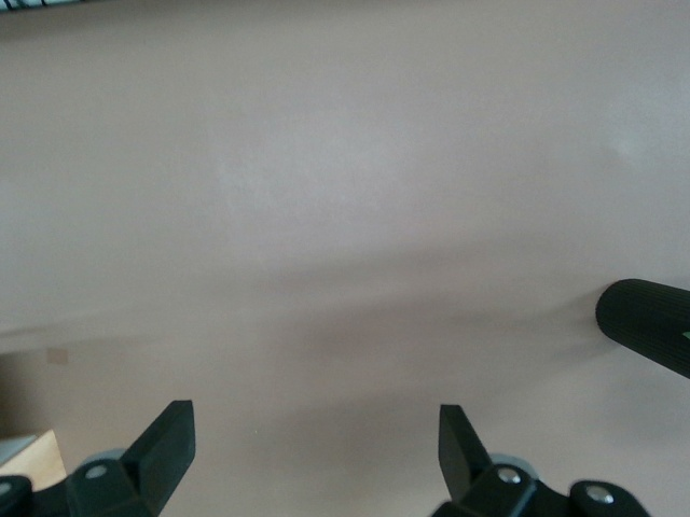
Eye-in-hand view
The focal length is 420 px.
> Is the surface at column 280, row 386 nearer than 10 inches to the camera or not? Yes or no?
no
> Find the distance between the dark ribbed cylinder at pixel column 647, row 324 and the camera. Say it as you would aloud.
twenty inches
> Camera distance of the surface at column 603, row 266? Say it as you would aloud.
twenty-three inches
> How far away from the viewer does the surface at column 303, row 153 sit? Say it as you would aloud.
twenty-two inches
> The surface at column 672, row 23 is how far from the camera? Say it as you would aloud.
twenty-two inches
